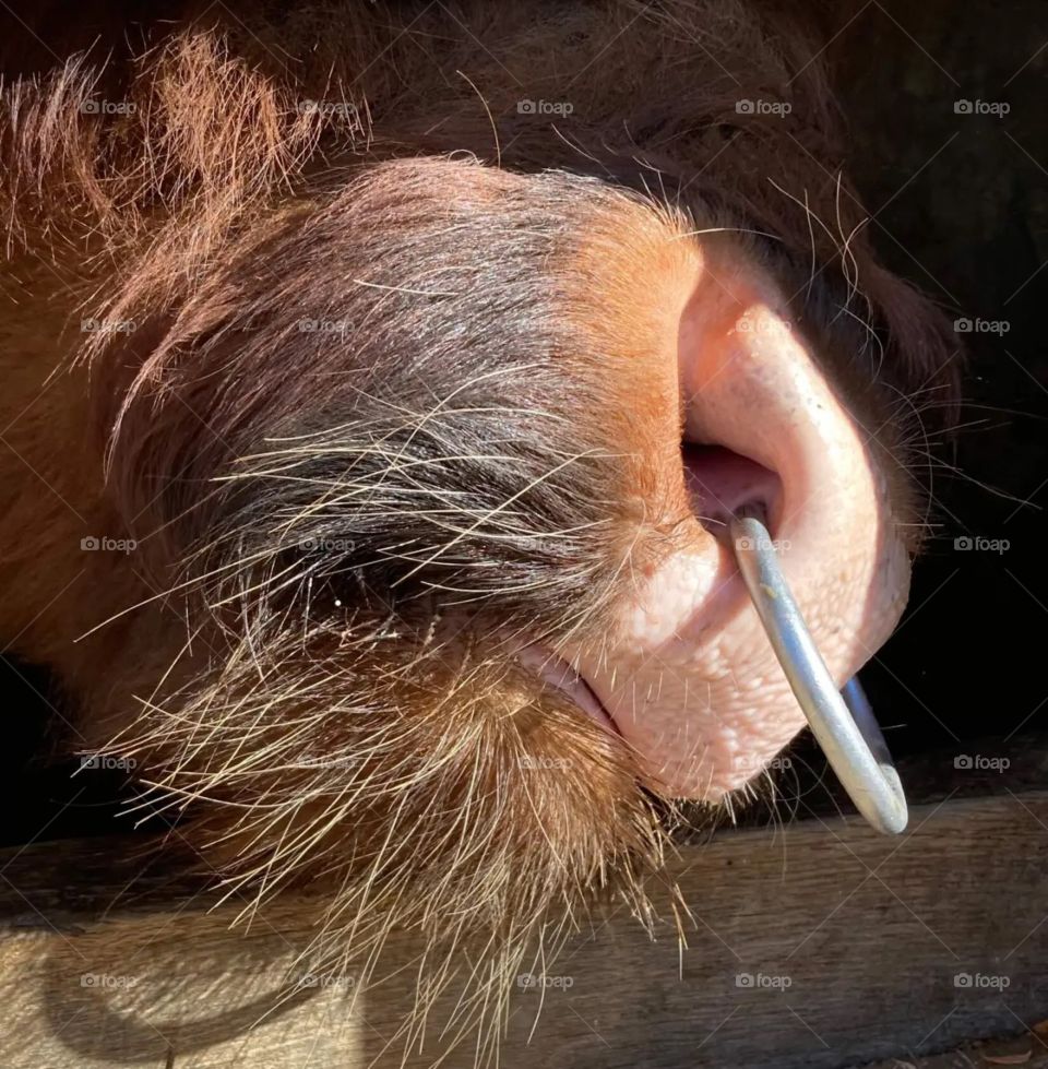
In this image, the depth of the curved metal rod is roughly 34 centimetres.
